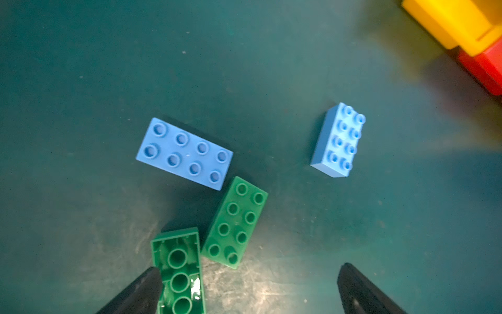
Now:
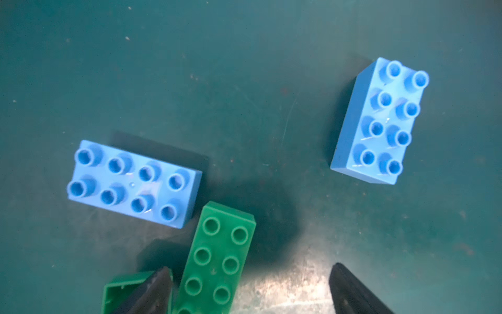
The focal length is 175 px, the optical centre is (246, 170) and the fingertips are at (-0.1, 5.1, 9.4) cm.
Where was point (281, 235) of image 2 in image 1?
[278, 206]
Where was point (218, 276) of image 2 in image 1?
[240, 225]
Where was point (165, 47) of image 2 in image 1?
[210, 65]
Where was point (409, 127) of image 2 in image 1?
[355, 144]
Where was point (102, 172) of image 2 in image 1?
[170, 142]
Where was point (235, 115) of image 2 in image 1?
[254, 121]
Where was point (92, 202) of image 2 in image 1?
[158, 163]
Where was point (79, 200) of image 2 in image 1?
[147, 160]
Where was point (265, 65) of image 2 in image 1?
[274, 92]
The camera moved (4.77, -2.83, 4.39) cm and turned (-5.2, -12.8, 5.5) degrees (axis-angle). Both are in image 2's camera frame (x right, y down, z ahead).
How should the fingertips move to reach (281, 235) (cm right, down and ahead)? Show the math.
Same point in image 1: (278, 206)
Lens distortion: small
Corrected for the turn = (278, 206) rotated by (5.2, 12.8, -5.5) degrees = (323, 186)
Disparity in y = 186 - 235 = -49 px
Pixels from centre = 186 - 170 = 16 px
Depth = (focal length * move down - pixels from centre * move ahead) / disparity = (175 * (-2.83) - 16 * 4.39) / (-49) = (-495.25 - 70.24) / (-49) = -565.49 / (-49) = 11.5 cm
Right of the camera ≈ 2.3 cm
Down from the camera ≈ 4.0 cm
Offset = (right, down, depth) - fingertips = (2.3, 4.0, 11.5) - (-0.1, 5.1, 9.4) = (2.4, -1.1, 2.1) cm
If I closed now, would that point be between the fingertips? no
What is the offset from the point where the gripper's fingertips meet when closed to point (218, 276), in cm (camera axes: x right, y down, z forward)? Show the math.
Same point in image 1: (240, 225)
Lens distortion: small
Corrected for the turn = (240, 225) rotated by (5.2, 12.8, -5.5) degrees = (284, 207)
Disparity in y = 207 - 276 = -69 px
Pixels from centre = 207 - 170 = 37 px
Depth = (focal length * move down - pixels from centre * move ahead) / disparity = (175 * (-2.83) - 37 * 4.39) / (-69) = (-495.25 - 162.43) / (-69) = -657.68 / (-69) = 9.5 cm
Right of the camera ≈ -1.5 cm
Down from the camera ≈ 5.3 cm
Offset = (right, down, depth) - fingertips = (-1.5, 5.3, 9.5) - (-0.1, 5.1, 9.4) = (-1.4, 0.2, 0.1) cm
If I closed now, would that point be between the fingertips? yes
